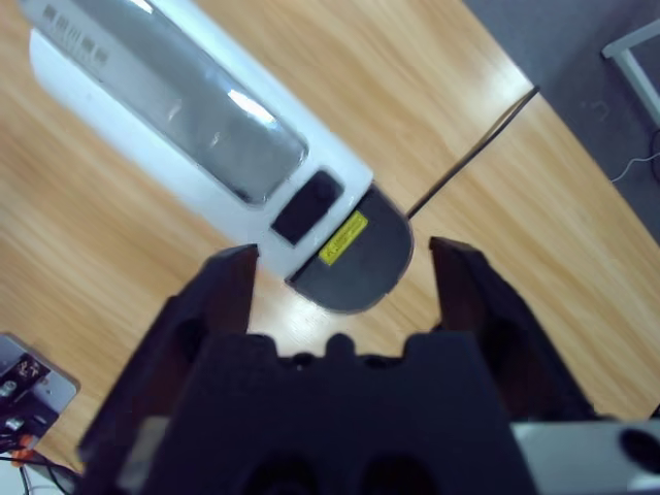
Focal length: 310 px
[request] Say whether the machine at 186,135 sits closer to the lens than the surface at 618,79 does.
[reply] yep
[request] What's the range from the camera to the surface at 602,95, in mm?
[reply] 1292 mm
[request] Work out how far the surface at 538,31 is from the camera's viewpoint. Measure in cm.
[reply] 121.4 cm
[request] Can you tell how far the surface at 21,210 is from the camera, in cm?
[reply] 33.8 cm
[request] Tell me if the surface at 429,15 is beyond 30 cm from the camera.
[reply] yep
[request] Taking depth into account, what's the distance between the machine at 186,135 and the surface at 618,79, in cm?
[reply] 188.3 cm
